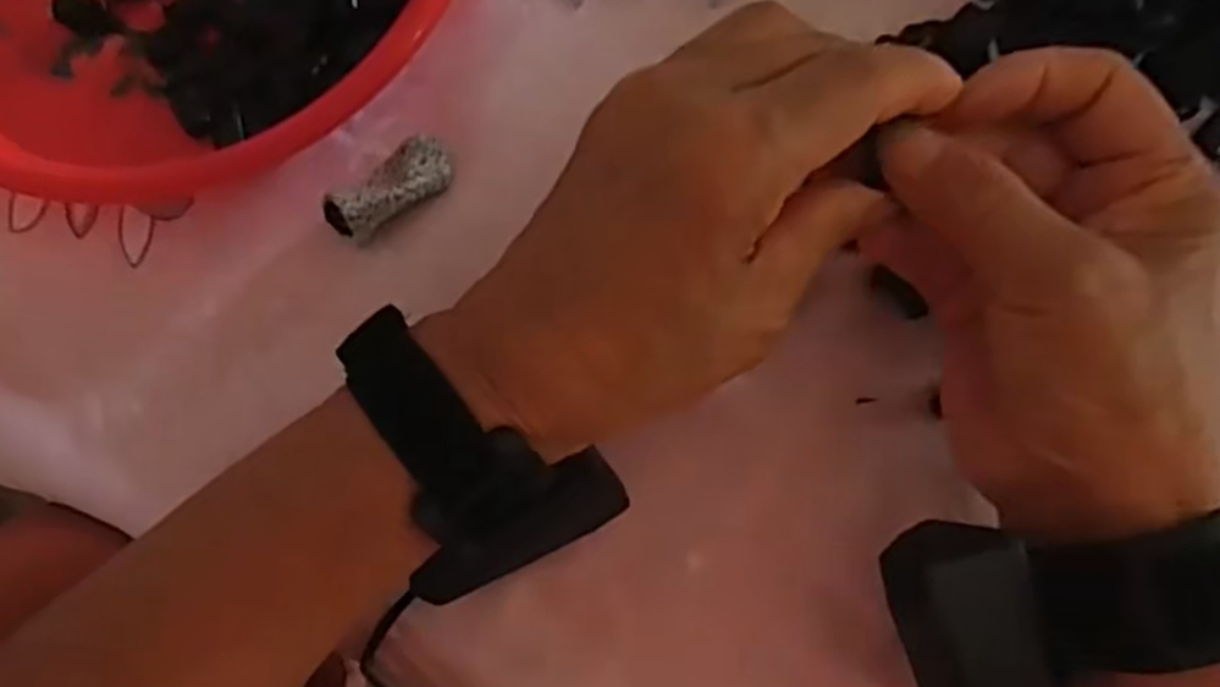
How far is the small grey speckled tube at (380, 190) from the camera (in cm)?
34.3
